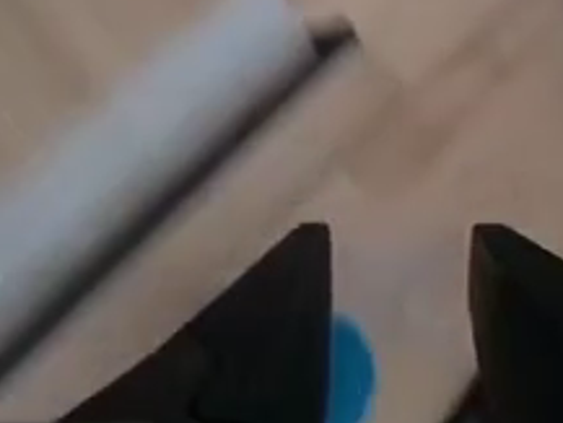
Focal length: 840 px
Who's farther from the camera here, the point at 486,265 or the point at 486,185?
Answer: the point at 486,185
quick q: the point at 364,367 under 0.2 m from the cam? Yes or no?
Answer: no
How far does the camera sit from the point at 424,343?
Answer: 0.610 m
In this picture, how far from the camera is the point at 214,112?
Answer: 0.359 m
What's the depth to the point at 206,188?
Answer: 0.343 m
